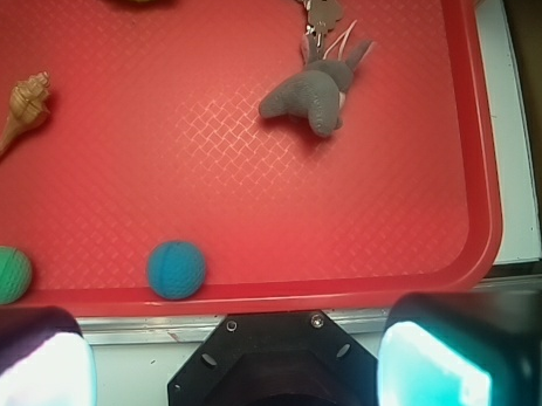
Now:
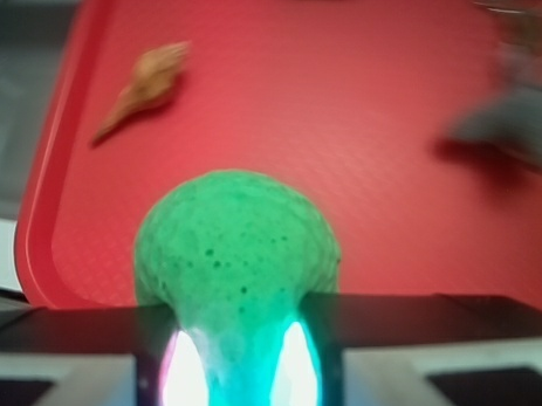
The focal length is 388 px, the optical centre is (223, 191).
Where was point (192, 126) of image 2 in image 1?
[70, 136]
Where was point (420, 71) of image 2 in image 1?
[240, 61]
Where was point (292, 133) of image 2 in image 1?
[148, 129]
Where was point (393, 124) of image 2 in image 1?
[224, 108]
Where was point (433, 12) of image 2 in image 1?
[246, 8]
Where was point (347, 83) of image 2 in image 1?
[185, 80]
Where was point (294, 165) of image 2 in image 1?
[154, 153]
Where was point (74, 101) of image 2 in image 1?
out of view
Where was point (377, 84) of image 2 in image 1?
[208, 78]
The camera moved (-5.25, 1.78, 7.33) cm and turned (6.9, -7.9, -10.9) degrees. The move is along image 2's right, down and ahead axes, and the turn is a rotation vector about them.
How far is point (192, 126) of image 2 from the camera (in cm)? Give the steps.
Match in image 1: (70, 136)
Lens distortion: small
Corrected for the turn = (70, 136) rotated by (-6.9, 7.9, 10.9) degrees = (138, 163)
Disparity in x = 138 - 192 = -54 px
Pixels from centre = 138 - 223 = -85 px
Depth = (focal length * move right - pixels from centre * move ahead) / disparity = (388 * (-5.25) - (-85) * 7.33) / (-54) = (-2037 - (-623.05)) / (-54) = -1413.95 / (-54) = 26.2 cm
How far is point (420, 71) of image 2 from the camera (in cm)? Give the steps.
Match in image 1: (240, 61)
Lens distortion: too large to triangulate
Depth by eye ~ 23.9 cm
